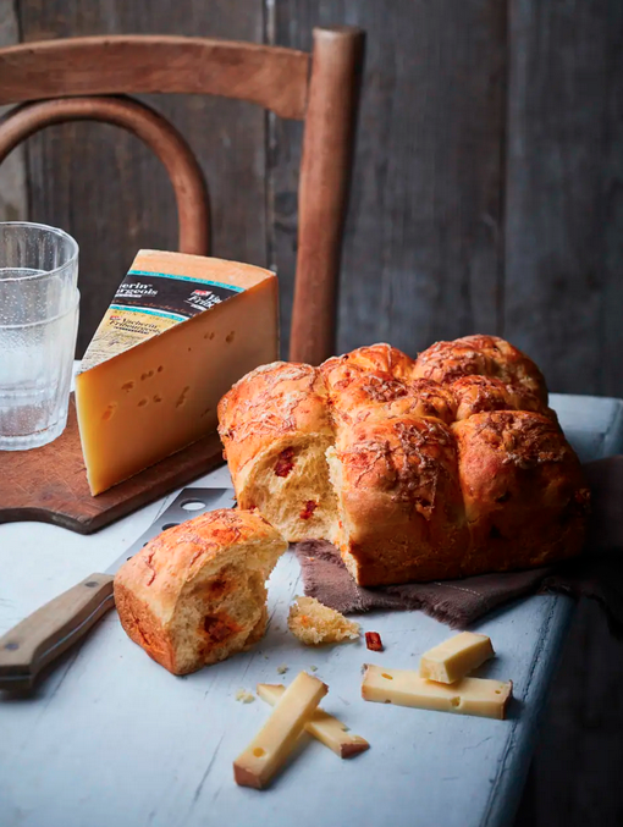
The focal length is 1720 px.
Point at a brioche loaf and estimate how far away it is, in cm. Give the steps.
Location: (409, 461)
Endpoints: (219, 428), (585, 486)
Apparent size = sqrt((585 - 219)**2 + (486 - 428)**2) = 371 px
Real size ~ 20.7 cm
Distance = focal length * real size / apparent size = 1720 * 20.7 / 371 = 96.0 cm
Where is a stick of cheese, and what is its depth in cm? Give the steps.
Location: (436, 693)
Endpoints: (363, 683), (507, 701)
Apparent size = sqrt((507 - 363)**2 + (701 - 683)**2) = 145 px
Real size ~ 7.3 cm
Distance = focal length * real size / apparent size = 1720 * 7.3 / 145 = 86.6 cm
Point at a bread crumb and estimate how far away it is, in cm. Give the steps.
Location: (319, 623)
Endpoints: (290, 613), (358, 635)
Apparent size = sqrt((358 - 290)**2 + (635 - 613)**2) = 71 px
Real size ~ 3.8 cm
Distance = focal length * real size / apparent size = 1720 * 3.8 / 71 = 92.1 cm
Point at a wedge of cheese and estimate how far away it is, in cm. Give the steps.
Location: (169, 358)
Endpoints: (88, 478), (240, 265)
Apparent size = sqrt((240 - 88)**2 + (478 - 265)**2) = 262 px
Real size ~ 16.8 cm
Distance = focal length * real size / apparent size = 1720 * 16.8 / 262 = 110.3 cm
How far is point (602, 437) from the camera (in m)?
1.158
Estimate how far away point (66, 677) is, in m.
0.881
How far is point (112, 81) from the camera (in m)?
1.245
